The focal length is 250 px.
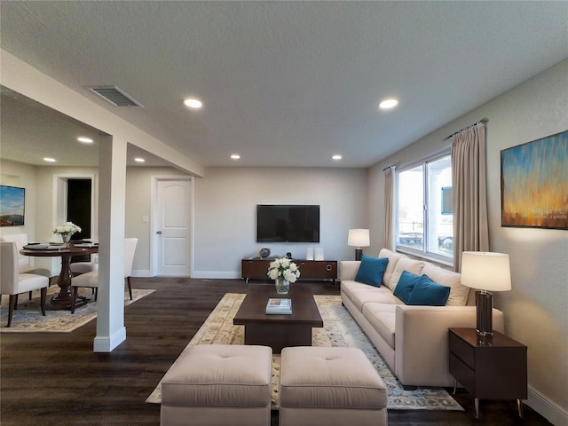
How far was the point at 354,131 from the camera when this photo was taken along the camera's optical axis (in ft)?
10.5

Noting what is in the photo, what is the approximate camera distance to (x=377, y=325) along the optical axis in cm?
248

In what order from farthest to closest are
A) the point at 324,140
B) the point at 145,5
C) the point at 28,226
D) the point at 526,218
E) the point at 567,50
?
the point at 28,226
the point at 324,140
the point at 526,218
the point at 567,50
the point at 145,5

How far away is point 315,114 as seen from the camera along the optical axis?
8.63 feet

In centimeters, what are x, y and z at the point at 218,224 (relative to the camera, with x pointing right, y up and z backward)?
(-148, -25, -570)

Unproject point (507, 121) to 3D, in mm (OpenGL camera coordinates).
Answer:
(1905, 784, -2152)

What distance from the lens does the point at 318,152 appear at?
14.0ft

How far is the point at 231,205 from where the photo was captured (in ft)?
18.7

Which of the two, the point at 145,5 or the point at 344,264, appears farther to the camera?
the point at 344,264

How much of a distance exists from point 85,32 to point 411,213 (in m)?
4.27

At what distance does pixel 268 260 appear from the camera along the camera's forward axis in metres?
5.30

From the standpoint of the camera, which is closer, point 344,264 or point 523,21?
point 523,21

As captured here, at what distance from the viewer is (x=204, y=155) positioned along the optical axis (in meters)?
4.52

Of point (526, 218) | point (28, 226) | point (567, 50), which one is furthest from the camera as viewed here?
point (28, 226)

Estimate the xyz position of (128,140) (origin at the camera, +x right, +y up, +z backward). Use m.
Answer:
(-1.78, 0.83, -2.88)

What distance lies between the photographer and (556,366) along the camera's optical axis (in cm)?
174

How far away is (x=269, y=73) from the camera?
187 cm

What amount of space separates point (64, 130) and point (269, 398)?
395 cm

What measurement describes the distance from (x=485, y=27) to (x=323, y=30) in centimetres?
90

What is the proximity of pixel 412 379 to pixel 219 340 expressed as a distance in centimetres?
191

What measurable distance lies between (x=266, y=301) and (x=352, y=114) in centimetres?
228

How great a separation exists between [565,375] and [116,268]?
12.6ft

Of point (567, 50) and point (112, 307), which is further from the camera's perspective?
point (112, 307)
